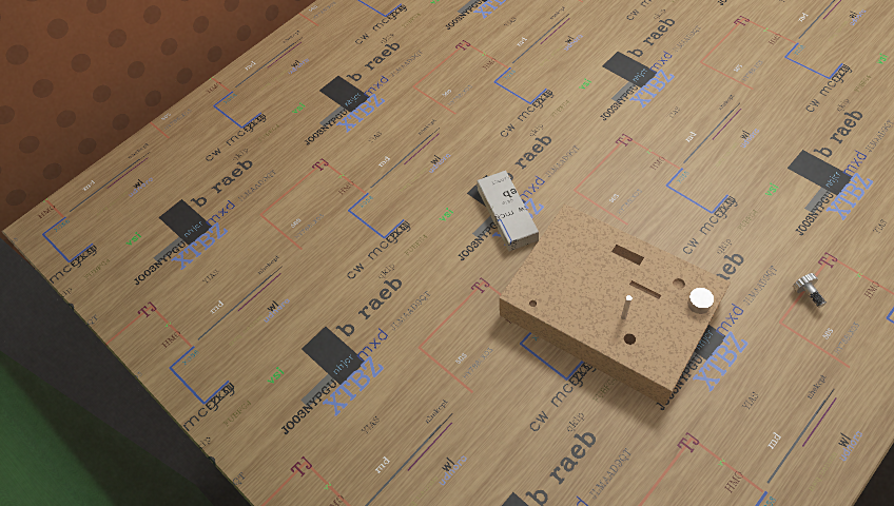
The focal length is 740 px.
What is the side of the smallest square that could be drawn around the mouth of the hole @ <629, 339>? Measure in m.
0.01

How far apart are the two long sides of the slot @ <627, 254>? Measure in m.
0.01

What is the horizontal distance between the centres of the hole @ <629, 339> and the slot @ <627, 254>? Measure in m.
0.09

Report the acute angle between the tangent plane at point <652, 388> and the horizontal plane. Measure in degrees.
90

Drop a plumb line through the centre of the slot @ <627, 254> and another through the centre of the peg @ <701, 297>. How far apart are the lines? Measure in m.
0.08

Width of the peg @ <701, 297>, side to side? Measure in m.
0.02

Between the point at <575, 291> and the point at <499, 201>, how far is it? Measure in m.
0.15

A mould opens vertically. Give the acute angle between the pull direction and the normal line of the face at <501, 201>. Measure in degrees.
0

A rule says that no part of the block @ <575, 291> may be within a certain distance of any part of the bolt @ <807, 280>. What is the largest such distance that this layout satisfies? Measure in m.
0.07

